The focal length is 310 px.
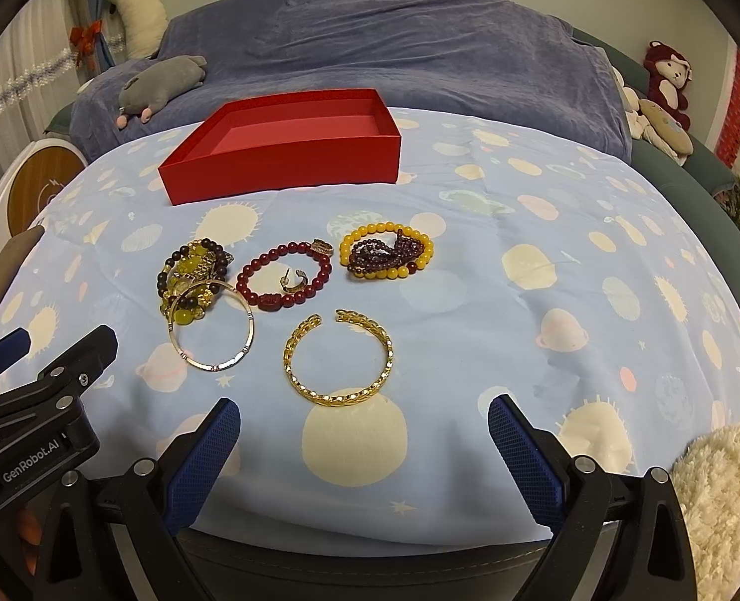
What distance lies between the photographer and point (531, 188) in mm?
306

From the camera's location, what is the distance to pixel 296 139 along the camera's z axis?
0.367 m

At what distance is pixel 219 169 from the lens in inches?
9.85

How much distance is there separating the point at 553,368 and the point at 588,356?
26mm

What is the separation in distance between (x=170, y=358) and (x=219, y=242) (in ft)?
0.355

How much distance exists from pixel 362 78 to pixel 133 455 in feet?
3.515

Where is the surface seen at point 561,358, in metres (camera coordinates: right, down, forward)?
(0.118, 0.034, 0.161)

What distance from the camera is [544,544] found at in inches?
3.78

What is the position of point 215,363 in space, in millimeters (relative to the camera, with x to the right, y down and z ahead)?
(-91, 36, 163)

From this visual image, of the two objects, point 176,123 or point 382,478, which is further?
point 176,123

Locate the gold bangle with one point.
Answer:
[339,361]

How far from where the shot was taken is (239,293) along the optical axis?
7.30 inches

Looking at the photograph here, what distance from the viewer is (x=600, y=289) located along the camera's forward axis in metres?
0.206

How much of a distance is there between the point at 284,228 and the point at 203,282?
84 mm

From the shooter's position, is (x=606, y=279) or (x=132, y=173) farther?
(x=132, y=173)

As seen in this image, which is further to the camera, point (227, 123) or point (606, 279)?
point (227, 123)

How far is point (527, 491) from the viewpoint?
0.235ft

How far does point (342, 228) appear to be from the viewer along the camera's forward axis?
239mm
